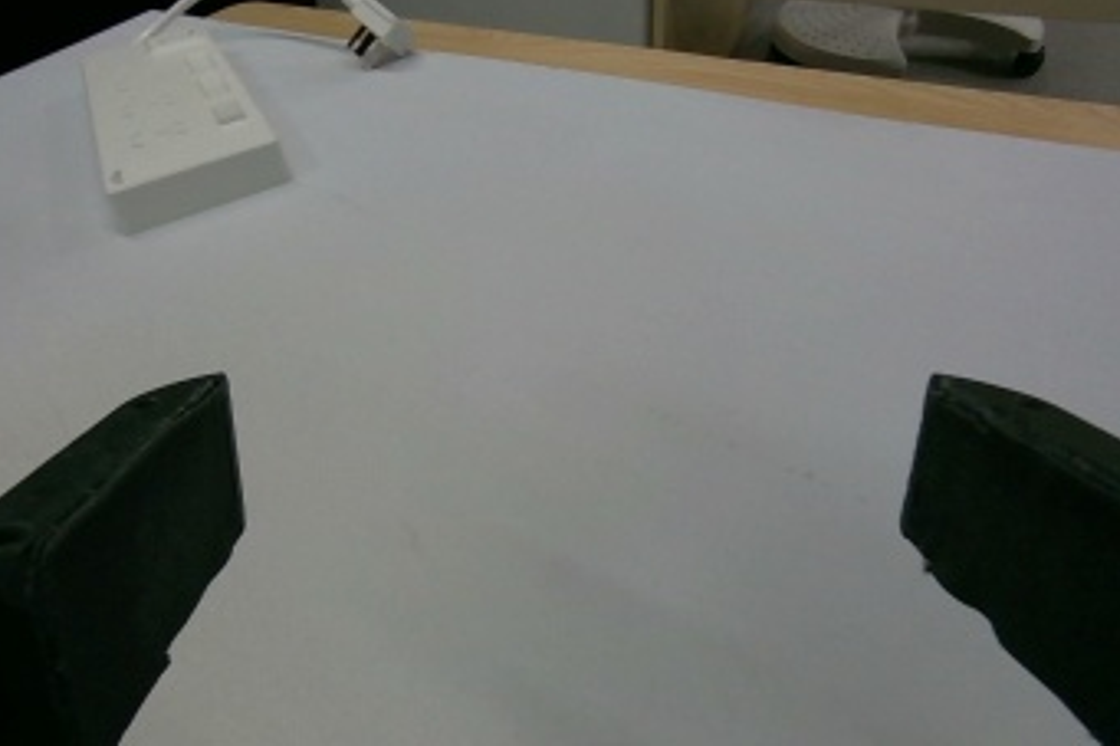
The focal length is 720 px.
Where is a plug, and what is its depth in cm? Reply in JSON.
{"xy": [382, 41], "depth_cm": 45.8}
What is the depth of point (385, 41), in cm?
45.6
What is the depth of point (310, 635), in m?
0.19
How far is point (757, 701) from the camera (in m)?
0.17
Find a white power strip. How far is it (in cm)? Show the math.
Location: (185, 133)
Edges: (99, 148), (248, 98)
Size in the image = sqrt((248 - 99)**2 + (148 - 98)**2) = 157 px
Physical size ~ 8.2 cm
Depth = focal length * physical size / size in the image = 720 * 8.2 / 157 = 37.6 cm
